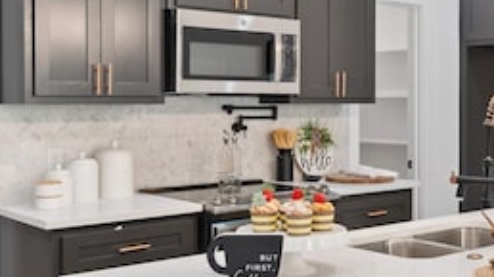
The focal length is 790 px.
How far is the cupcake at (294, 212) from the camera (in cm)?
217.0
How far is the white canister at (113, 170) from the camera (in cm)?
380.9
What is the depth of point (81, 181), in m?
3.664
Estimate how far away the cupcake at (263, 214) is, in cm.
217.0
